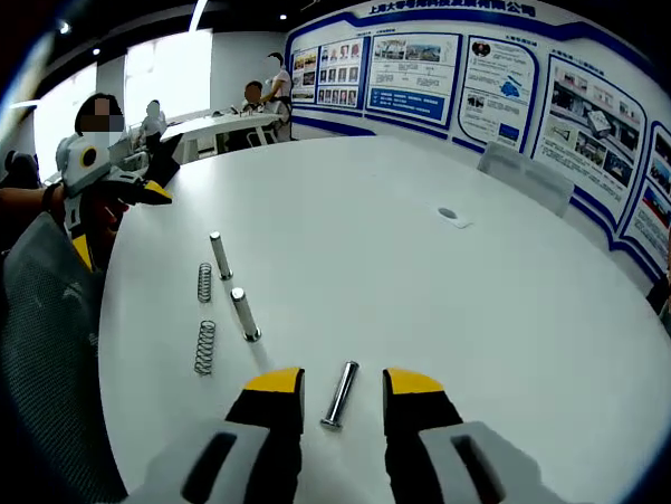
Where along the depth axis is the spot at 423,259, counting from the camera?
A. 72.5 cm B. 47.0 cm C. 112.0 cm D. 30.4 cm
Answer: D.
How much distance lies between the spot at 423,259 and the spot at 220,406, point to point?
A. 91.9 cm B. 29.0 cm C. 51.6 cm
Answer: B.
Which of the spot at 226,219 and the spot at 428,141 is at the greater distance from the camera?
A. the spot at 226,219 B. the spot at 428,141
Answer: B.
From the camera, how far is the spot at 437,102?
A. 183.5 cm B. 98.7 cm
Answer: A.
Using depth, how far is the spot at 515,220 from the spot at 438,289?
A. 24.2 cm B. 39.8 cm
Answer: B.
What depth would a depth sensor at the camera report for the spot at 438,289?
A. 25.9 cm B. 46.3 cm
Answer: A.
